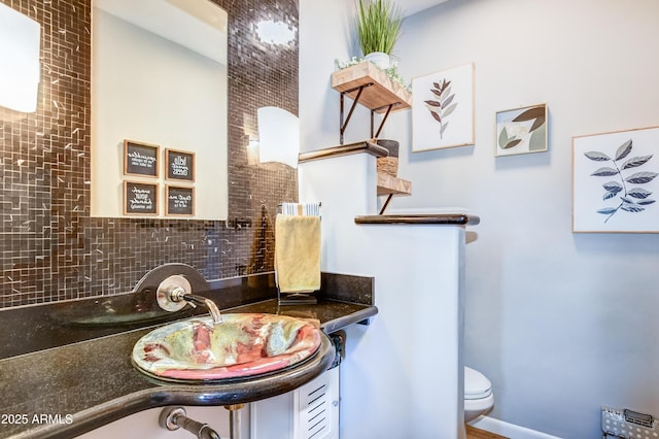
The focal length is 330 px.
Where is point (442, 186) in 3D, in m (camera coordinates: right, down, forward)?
(0.77, -0.23, 2.23)

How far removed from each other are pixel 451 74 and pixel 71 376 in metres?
2.40

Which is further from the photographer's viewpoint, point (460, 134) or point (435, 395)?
point (460, 134)

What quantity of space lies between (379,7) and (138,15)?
1.37m

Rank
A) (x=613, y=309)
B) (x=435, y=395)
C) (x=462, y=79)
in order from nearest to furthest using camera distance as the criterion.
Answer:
(x=435, y=395) → (x=613, y=309) → (x=462, y=79)

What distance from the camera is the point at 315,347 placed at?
31.6 inches

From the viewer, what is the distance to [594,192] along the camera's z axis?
1.75 meters

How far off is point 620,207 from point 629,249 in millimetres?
220

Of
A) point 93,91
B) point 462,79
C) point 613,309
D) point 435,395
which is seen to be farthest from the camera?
point 462,79

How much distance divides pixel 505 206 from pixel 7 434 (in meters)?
2.22

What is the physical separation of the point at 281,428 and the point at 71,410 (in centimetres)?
79

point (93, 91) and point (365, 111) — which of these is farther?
point (365, 111)

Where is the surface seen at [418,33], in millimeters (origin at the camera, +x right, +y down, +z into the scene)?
(632, -1318, 2307)

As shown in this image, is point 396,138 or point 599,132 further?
point 396,138

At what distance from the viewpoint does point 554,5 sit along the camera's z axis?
187 cm

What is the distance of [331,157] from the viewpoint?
151 centimetres

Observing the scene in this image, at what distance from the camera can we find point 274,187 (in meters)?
1.49

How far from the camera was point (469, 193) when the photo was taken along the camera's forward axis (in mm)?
2135

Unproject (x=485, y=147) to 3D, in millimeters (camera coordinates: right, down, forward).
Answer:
(994, -456, 2072)

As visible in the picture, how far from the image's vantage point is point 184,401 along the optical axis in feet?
2.08

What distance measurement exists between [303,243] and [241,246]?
25 cm

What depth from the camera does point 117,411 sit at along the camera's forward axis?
23.1 inches

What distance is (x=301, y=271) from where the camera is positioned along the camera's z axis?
1.35 meters
